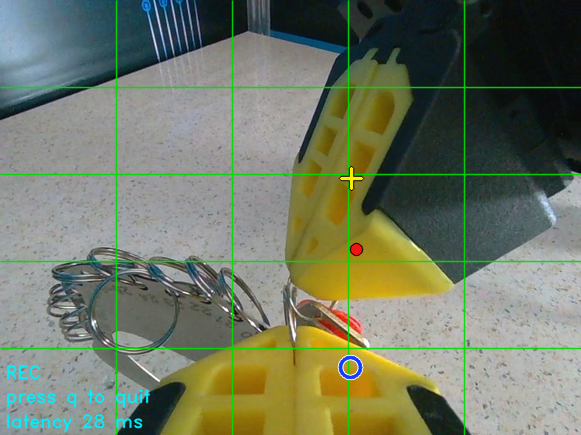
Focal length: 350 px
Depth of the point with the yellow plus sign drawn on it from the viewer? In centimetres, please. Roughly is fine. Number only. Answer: 9
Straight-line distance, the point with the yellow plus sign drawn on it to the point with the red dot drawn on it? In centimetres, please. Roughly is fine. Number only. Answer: 2
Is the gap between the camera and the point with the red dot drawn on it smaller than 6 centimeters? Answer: No
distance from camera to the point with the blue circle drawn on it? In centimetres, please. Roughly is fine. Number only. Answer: 7
